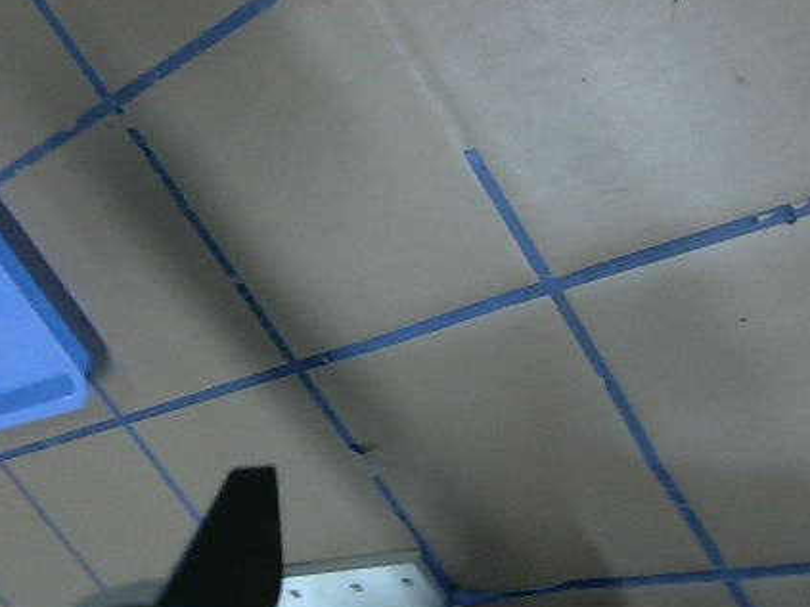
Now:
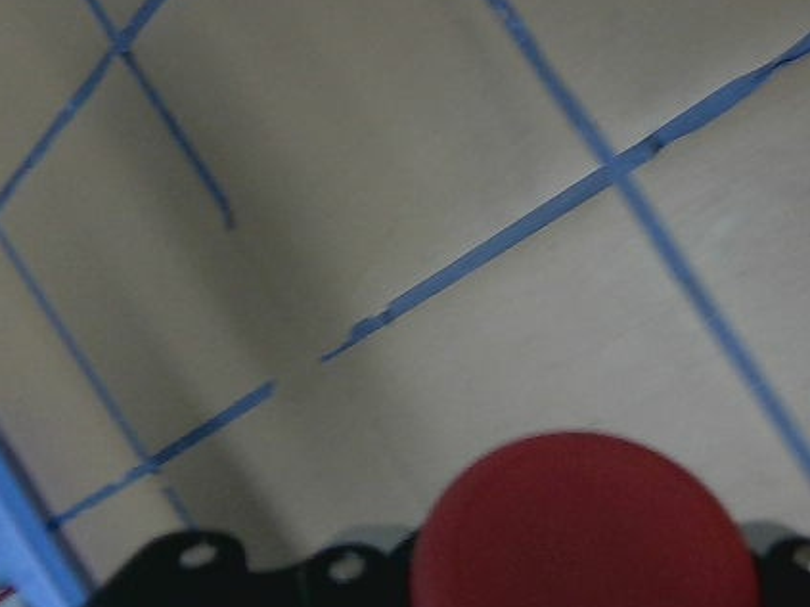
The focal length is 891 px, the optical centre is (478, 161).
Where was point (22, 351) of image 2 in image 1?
out of view
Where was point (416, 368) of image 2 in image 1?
out of view
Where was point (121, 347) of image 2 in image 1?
out of view
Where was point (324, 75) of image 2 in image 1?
out of view
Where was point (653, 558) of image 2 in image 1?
on the gripper
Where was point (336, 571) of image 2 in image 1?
on the gripper
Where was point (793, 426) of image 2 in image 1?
out of view
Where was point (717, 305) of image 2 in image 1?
out of view
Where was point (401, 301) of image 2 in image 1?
out of view
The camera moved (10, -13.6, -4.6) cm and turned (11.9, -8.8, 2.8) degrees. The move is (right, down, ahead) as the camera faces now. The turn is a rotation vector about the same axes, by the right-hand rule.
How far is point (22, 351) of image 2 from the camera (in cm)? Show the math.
In image 1: out of view, so can't triangulate
Depth by eye ≈ 75.2 cm
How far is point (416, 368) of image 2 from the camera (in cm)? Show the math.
In image 1: out of view, so can't triangulate
Depth by eye ≈ 53.3 cm
